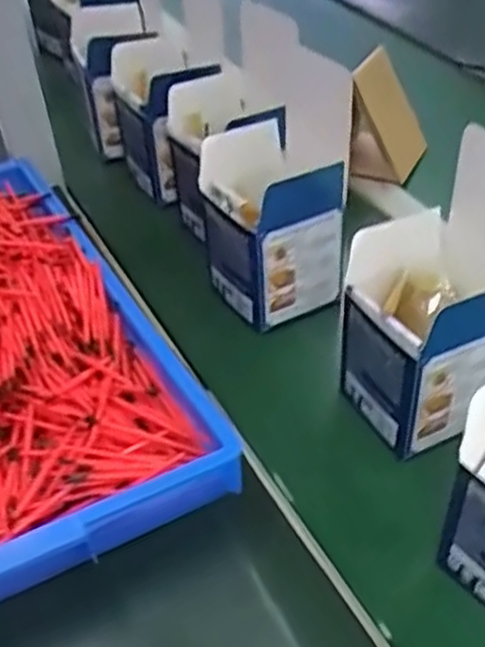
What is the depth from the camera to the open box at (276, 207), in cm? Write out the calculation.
Edge pixels: (299, 48), (283, 324)
True span parallel to the image plane ≈ 21.8 cm
Span in the image = √((299 - 283)² + (324 - 48)²) = 276 px
Focal length ≈ 740 px
Depth = focal length · true span / span in the image = 740 · 21.8 / 276 = 58.4 cm
